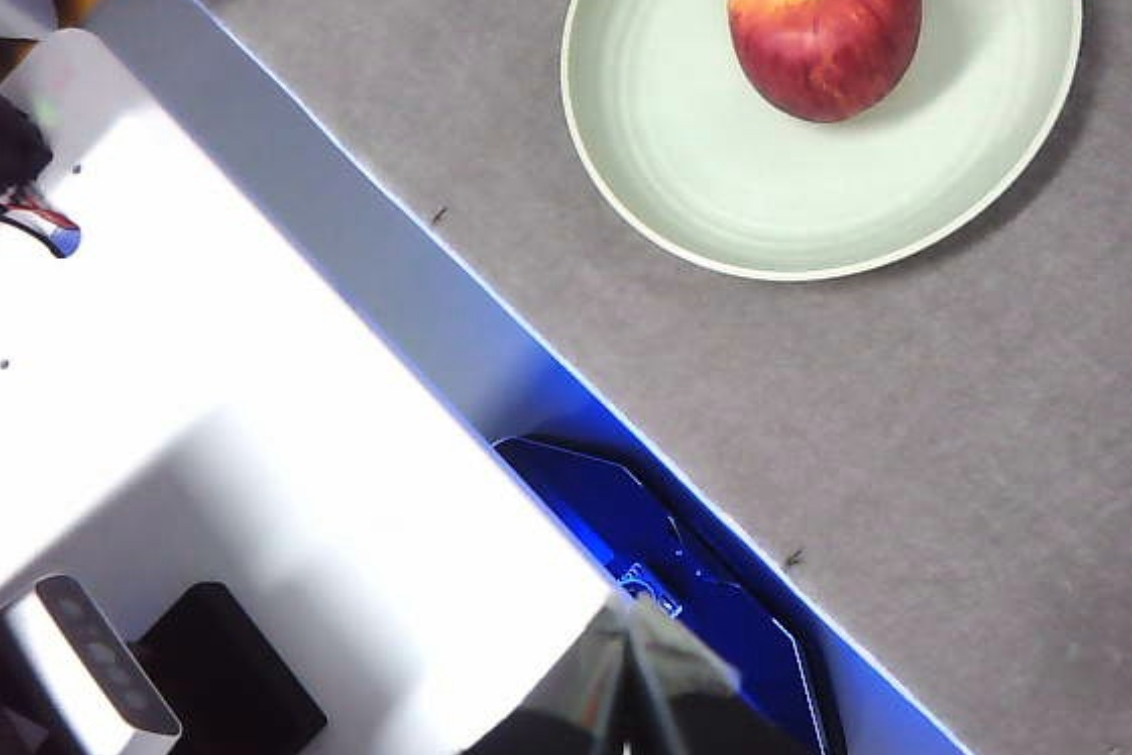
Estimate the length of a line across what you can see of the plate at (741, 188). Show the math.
Actual size ≈ 18.7 cm
Edges: (568, 124), (1052, 124)
Apparent size = 1052 - 568 = 484 px
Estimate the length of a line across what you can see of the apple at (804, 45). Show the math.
Actual size ≈ 6.5 cm
Edges: (735, 45), (917, 45)
Apparent size = 917 - 735 = 182 px
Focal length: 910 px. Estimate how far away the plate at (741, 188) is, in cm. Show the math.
Depth = focal length × actual size / apparent size = 910 × 18.7 / 484 = 35.2 cm
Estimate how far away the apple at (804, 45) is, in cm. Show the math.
Depth = focal length × actual size / apparent size = 910 × 6.5 / 182 = 32.5 cm
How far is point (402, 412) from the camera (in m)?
0.402
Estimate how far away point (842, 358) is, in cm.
36.3
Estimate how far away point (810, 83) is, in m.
0.327
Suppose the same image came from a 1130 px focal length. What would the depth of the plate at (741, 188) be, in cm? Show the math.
Depth = focal length × actual size / apparent size = 1130 × 18.7 / 484 = 43.7 cm
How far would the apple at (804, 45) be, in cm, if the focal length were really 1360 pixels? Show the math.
Depth = focal length × actual size / apparent size = 1360 × 6.5 / 182 = 48.6 cm
